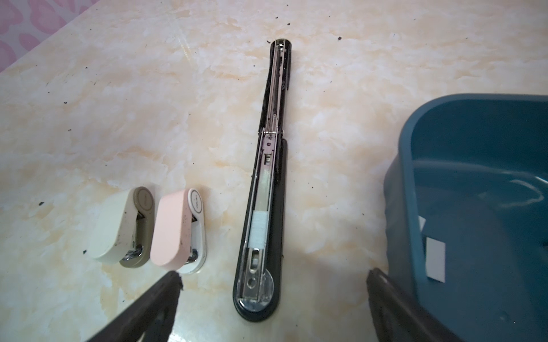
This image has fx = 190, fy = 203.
**What planar nudge makes the fingers point straight at the teal tub at pixel (474, 133) (meters)? Use a full sentence.**
The in-plane displacement between the gripper axis and the teal tub at pixel (474, 133) amounts to 0.160 meters right and 0.045 meters up.

**Do I correct left or right to get aligned with the pink-and-white mini stapler at pixel (170, 231)? Use a full sentence.**
For alignment with the pink-and-white mini stapler at pixel (170, 231), the direction of travel is left.

**Would moving the gripper 0.3 meters in its pointing direction leave it still before the long stapler at pixel (268, 142)?**
no

**Where is the cream-and-khaki mini stapler at pixel (114, 228) left-right relative to the gripper fingers, and how far (meters)? Use a full sentence.**
Lining my fingers up with the cream-and-khaki mini stapler at pixel (114, 228) takes a sideways move of 0.123 meters left.

**how far till the fingertips are even with the cream-and-khaki mini stapler at pixel (114, 228)
Give it in meters. Use a full sentence.**
Projected onto the approach axis, the distance from the fingertips to the cream-and-khaki mini stapler at pixel (114, 228) comes to 0.055 meters.

**Check the wrist cam and decide if the hand goes up or down to aim at the long stapler at pixel (268, 142). Use a full sentence.**
To point right at the long stapler at pixel (268, 142), the image-frame shift for the gripper is up.

